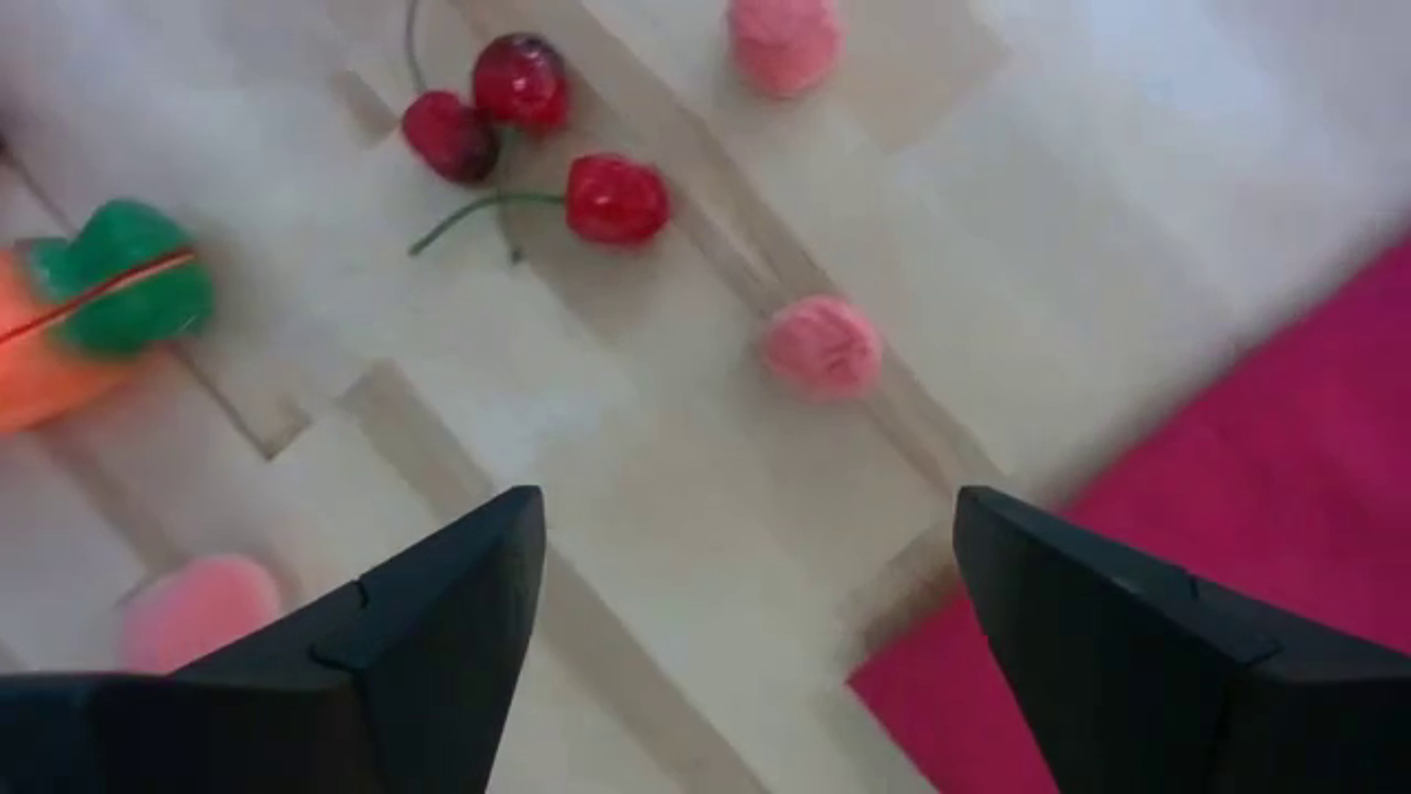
The pink berry near [823, 349] has a width of 0.029 m.
In this image, the depth of the pink berry near [823, 349] is roughly 0.169 m.
